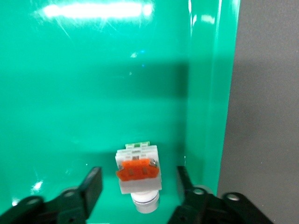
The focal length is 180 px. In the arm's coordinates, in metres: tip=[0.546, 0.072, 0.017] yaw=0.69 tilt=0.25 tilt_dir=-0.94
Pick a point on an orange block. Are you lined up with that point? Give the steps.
Orange block: pixel (138, 175)
Going straight down, the gripper lands at: (139, 182)
Error right in the picture: about 0.000 m
Error up in the picture: about 0.013 m
Picture right, in the arm's axes = (cos(yaw), sin(yaw)) = (cos(0.69), sin(0.69)) = (0.771, 0.637)
Picture up, in the arm's axes = (-sin(yaw), cos(yaw)) = (-0.637, 0.771)
Move = error right * picture right + error up * picture up = 0.000 * (0.771, 0.637) + 0.013 * (-0.637, 0.771) = (-0.008, 0.010) m
New position = tip + move = (0.546, 0.072) + (-0.008, 0.010) = (0.538, 0.082) m
Distance to move = sqrt((-0.008)^2 + 0.010^2) = 0.013 m
Lined up (within 0.02 m)? 0.013 < 0.02, so yes
